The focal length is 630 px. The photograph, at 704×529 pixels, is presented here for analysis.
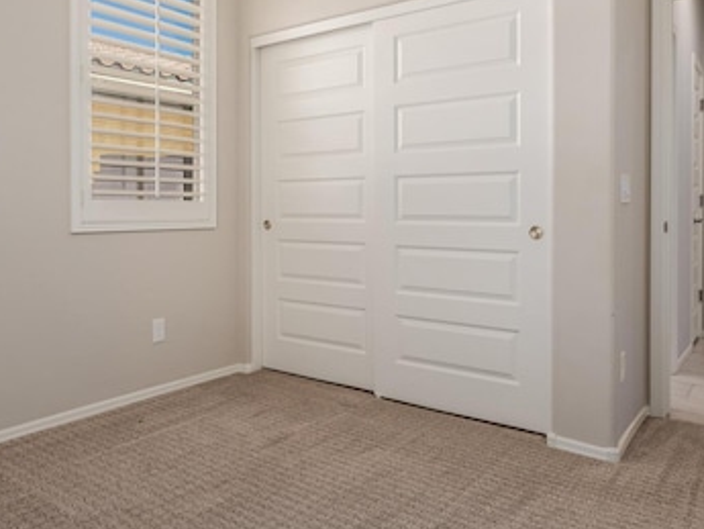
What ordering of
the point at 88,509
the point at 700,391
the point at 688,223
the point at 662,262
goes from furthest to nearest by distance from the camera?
the point at 688,223 → the point at 700,391 → the point at 662,262 → the point at 88,509

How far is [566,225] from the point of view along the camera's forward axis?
2841 millimetres

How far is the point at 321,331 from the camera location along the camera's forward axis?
3.83 meters

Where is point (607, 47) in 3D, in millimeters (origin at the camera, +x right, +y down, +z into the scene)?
(1051, -905, 2665)

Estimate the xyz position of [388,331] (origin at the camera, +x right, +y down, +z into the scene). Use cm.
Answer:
(19, 35, 349)

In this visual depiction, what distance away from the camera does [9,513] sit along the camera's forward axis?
2165 mm

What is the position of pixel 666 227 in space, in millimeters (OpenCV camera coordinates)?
(1559, -197, 3314)

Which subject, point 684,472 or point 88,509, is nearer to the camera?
point 88,509

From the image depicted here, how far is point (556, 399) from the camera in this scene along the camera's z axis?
9.59 feet

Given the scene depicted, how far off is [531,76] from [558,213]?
0.64 meters

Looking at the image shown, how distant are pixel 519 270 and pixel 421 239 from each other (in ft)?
1.73

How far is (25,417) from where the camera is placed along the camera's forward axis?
290 cm

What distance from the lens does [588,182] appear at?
2.76 meters

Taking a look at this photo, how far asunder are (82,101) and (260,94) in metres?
1.20

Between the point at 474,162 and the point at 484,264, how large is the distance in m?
0.50

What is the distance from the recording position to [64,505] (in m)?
2.23

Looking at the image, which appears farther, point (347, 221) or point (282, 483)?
point (347, 221)

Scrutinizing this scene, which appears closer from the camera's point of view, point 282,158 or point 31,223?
point 31,223

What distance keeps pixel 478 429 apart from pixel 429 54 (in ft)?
6.05

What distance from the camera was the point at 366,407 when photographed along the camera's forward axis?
3404 mm

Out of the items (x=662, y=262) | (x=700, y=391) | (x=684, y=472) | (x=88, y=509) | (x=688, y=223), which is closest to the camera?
(x=88, y=509)

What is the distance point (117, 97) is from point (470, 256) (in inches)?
78.4

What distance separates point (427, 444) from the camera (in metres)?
2.91
